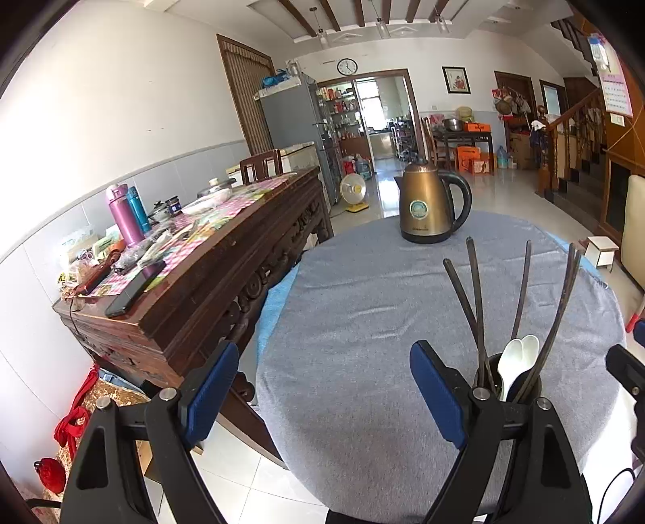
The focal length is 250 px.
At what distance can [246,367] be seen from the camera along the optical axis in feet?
1.61

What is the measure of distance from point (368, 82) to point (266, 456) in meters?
5.26

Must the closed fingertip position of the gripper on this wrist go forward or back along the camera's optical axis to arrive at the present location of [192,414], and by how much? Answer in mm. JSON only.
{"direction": "back", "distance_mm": 66}

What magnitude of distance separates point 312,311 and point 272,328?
0.295 ft

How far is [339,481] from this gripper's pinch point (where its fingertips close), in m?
0.24

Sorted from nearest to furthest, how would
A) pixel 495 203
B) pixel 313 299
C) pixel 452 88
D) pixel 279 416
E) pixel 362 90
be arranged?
pixel 279 416 → pixel 313 299 → pixel 495 203 → pixel 452 88 → pixel 362 90

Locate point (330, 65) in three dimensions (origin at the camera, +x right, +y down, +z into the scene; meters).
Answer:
(0.156, -3.886, 3.314)

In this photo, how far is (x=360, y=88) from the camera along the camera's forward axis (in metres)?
3.68

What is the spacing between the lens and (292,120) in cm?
258.6

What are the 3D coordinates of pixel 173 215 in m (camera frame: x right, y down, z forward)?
(-0.672, -0.276, 0.950)

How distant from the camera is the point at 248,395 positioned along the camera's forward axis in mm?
475

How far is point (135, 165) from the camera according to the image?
41.57 inches

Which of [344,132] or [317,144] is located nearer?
[317,144]

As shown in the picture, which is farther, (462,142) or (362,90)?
(362,90)

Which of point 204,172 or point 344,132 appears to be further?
point 344,132

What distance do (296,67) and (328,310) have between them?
3141mm

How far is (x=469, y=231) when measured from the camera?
0.63 meters

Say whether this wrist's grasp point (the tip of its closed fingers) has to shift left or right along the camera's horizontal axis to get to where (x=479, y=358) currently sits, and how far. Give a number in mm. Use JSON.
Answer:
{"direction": "right", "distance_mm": 154}

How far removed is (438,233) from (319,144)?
261.8 cm

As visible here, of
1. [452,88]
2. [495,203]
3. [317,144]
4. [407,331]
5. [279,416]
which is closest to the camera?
[279,416]

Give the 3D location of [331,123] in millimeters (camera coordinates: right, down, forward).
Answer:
(162, -2662, 3721)

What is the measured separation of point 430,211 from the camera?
589 millimetres

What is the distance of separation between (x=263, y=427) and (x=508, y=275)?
2.183ft

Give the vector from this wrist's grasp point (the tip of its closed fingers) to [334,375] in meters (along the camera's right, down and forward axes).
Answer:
(0.020, 0.121, 0.240)

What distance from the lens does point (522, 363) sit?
18.4 centimetres

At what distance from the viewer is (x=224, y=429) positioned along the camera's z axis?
911 mm

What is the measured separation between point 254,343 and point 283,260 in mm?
303
